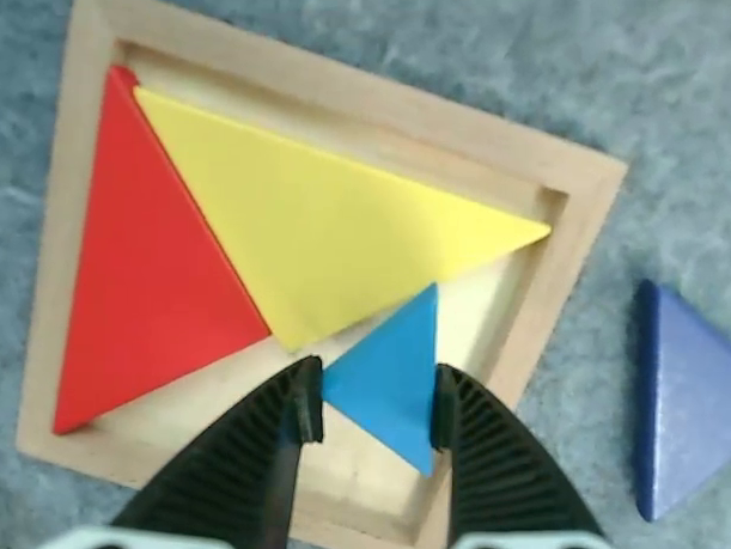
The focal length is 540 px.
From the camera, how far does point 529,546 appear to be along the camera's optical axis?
2.92 inches

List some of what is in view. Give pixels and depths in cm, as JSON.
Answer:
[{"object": "small blue triangle", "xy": [388, 390], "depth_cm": 11.5}, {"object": "tray", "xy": [339, 99], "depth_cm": 11.4}, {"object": "yellow triangle", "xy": [327, 229], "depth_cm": 12.1}]

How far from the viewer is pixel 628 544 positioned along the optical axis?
0.151 m

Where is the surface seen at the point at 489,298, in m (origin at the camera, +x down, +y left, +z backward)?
(0.006, -0.030, -0.131)

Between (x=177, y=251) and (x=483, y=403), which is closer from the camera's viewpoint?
(x=483, y=403)

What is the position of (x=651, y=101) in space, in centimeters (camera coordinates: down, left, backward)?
(-3.8, -6.3, -11.8)

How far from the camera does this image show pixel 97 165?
123 mm

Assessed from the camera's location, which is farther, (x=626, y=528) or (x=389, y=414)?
(x=626, y=528)

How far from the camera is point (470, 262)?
121mm

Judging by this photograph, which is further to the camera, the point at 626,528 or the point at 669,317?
the point at 626,528

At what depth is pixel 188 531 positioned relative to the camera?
77 mm

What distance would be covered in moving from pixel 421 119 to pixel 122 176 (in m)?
0.068

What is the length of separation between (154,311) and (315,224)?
0.149ft

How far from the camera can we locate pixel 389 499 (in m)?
0.148

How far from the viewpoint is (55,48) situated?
125 millimetres

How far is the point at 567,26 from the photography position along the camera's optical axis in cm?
11.5

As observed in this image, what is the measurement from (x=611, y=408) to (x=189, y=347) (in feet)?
0.357

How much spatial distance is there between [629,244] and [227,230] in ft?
0.309
